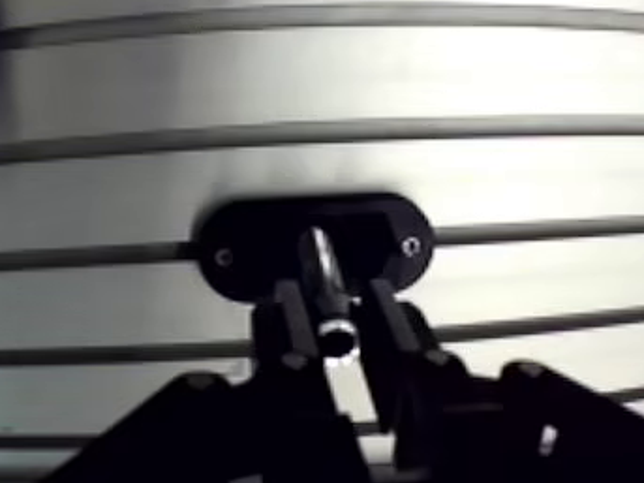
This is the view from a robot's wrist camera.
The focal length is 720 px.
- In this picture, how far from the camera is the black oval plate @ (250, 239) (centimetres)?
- about 30.4 centimetres
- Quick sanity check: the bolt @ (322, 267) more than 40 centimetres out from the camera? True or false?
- false
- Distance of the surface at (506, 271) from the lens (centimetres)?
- about 34.1 centimetres
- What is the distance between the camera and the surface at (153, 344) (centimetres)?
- about 32.9 centimetres
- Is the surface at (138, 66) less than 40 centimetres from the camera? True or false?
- true
